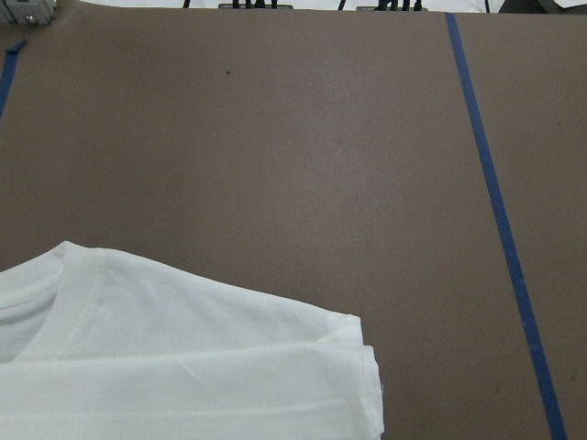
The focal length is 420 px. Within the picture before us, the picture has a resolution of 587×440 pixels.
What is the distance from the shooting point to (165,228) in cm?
31.0

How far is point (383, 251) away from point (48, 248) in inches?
9.47

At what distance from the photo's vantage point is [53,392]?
10.18 inches

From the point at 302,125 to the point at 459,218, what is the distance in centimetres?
14.7

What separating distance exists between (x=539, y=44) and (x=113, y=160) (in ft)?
1.348

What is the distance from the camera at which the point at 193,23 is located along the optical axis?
0.396m

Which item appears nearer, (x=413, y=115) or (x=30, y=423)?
(x=30, y=423)

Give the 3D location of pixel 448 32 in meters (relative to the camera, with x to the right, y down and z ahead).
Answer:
(0.150, -0.182, 0.413)

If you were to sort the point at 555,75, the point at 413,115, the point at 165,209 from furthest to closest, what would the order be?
the point at 555,75, the point at 413,115, the point at 165,209

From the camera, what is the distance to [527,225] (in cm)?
33.1

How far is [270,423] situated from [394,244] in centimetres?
15.1

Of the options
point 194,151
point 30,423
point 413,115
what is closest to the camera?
point 30,423

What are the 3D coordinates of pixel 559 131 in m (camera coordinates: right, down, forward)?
(0.232, -0.076, 0.371)

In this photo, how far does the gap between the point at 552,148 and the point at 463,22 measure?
15.6 cm

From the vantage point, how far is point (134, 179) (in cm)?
32.6

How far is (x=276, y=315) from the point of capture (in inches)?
11.21

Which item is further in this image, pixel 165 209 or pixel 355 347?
pixel 165 209

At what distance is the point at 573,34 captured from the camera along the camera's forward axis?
0.424 meters

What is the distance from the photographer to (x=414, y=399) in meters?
0.273

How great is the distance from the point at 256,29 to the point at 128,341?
0.294 meters

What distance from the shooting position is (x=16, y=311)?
0.912 ft

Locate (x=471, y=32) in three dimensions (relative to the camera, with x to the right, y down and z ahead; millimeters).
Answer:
(174, -183, 415)

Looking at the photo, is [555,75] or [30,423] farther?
[555,75]
